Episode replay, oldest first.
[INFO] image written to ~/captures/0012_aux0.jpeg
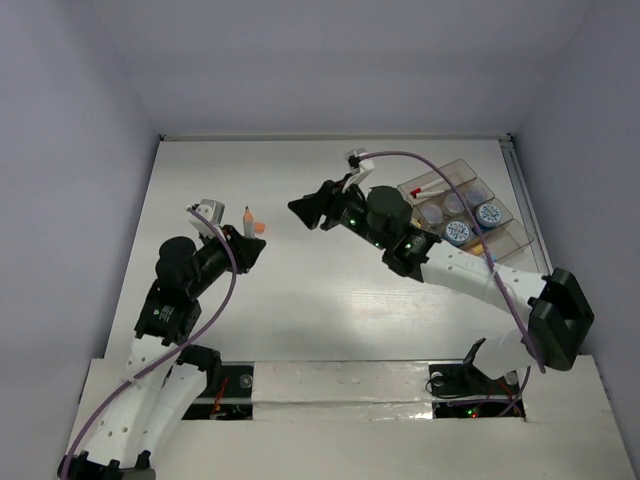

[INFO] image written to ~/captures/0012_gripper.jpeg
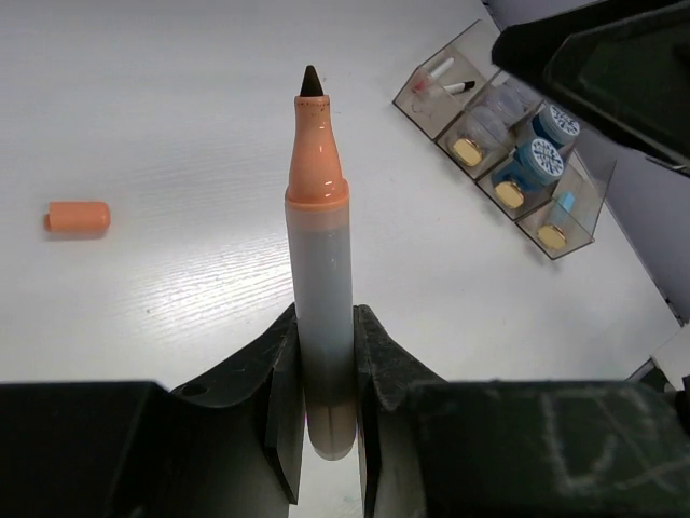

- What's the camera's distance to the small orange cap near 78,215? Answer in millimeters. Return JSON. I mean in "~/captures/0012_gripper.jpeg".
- {"value_mm": 318}
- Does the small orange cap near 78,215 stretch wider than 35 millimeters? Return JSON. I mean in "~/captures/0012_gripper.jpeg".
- {"value": false}
